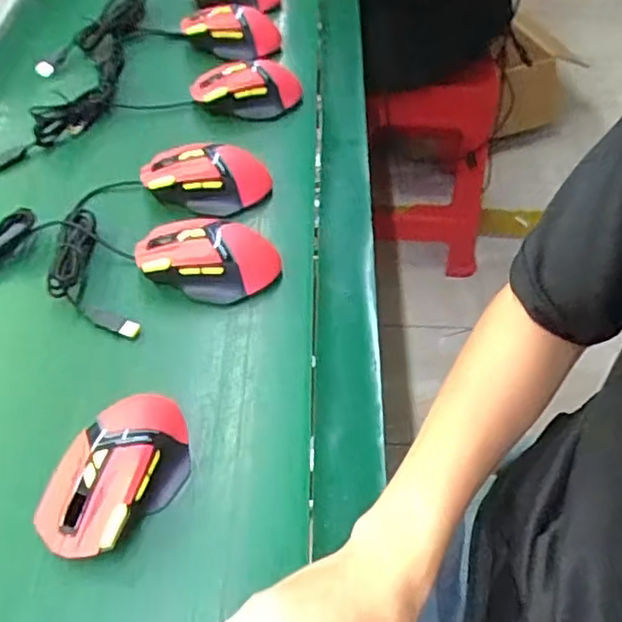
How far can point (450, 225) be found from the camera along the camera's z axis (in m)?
1.46

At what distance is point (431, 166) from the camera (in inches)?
61.57

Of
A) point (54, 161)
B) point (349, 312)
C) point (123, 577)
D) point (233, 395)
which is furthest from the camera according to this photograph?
point (54, 161)

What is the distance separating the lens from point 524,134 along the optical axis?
1775 millimetres

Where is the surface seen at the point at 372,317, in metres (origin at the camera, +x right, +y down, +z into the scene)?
(0.051, 0.005, 0.527)

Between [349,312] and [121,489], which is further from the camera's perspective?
[349,312]

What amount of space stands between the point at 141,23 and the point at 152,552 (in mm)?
605

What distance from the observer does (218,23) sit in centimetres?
74.5

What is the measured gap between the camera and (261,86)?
0.67 meters

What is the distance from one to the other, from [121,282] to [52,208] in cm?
17.6

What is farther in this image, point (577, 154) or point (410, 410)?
point (577, 154)

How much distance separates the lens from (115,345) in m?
0.51

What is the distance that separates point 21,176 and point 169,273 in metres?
0.23

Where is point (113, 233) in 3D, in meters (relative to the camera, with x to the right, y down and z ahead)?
(-0.175, -0.068, 0.561)

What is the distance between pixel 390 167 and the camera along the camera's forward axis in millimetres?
1489

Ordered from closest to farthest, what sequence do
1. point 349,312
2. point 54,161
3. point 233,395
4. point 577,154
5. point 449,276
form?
point 233,395 < point 349,312 < point 54,161 < point 449,276 < point 577,154

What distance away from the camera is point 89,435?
0.42m

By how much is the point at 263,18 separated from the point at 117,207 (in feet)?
1.04

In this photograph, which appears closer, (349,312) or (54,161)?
(349,312)

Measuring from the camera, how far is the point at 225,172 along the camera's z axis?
23.04 inches

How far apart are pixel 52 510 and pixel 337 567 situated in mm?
188

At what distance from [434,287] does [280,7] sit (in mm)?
834

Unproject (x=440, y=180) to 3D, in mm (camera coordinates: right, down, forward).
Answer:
(336, -338, 1650)
